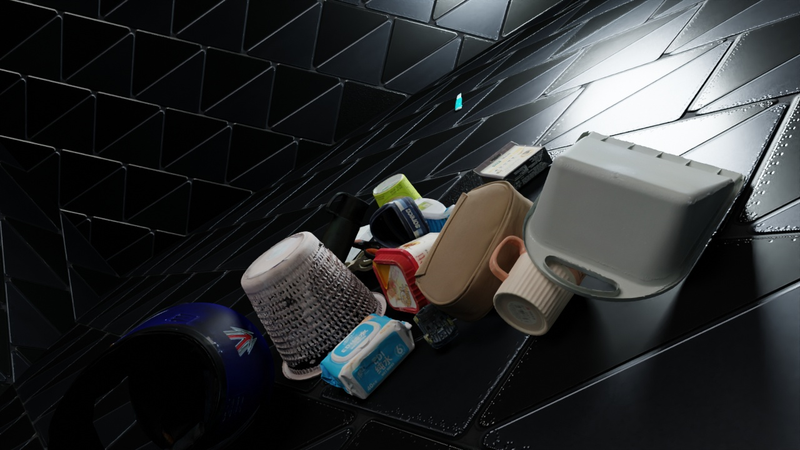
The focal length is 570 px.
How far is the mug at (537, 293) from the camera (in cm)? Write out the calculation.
Edges: (489, 260), (566, 305)
True span ≈ 11.5 cm
Apparent span = sqrt((566 - 489)^2 + (305 - 260)^2) = 89 px
Distance = focal length * true span / apparent span = 570 * 11.5 / 89 = 73.7 cm
